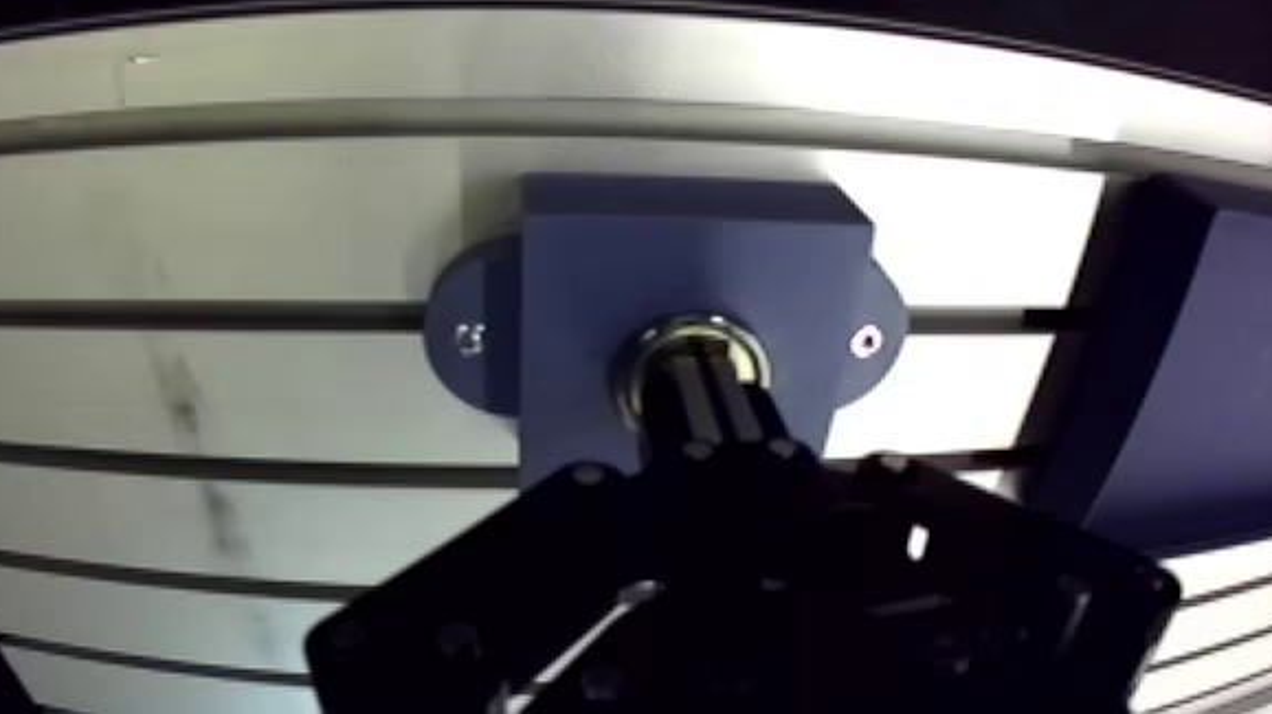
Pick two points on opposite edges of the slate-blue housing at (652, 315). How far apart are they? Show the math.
Real size ≈ 11.5 cm
Edge pixels: (424, 344), (895, 285)
Apparent size = √((895 − 424)² + (344 − 285)²) = 475 px
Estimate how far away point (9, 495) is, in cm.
23.0
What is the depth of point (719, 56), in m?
0.175
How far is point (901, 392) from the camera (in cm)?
22.0
